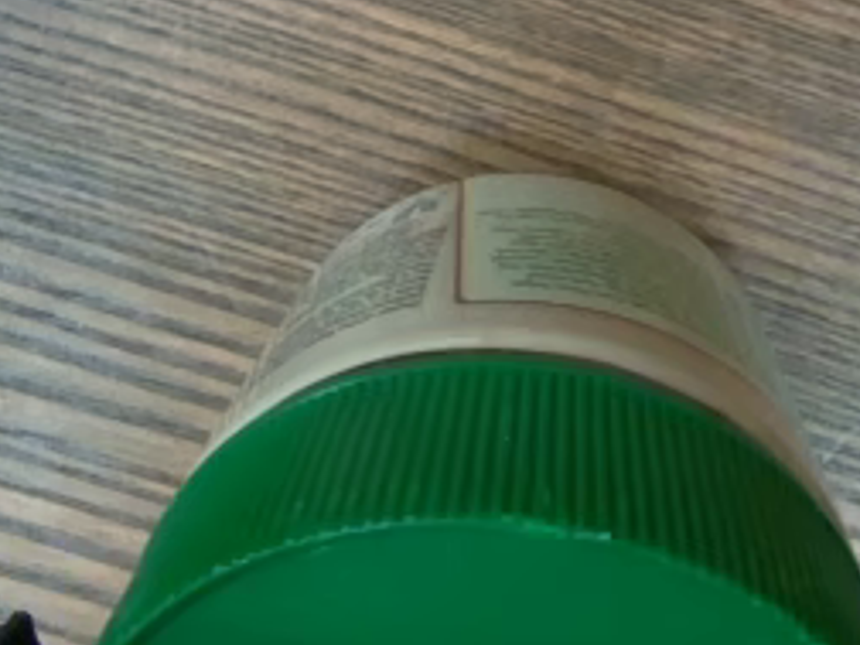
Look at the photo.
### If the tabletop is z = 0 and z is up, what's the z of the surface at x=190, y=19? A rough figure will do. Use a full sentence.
Relative to the tabletop, the height of the surface at x=190, y=19 is 0cm.

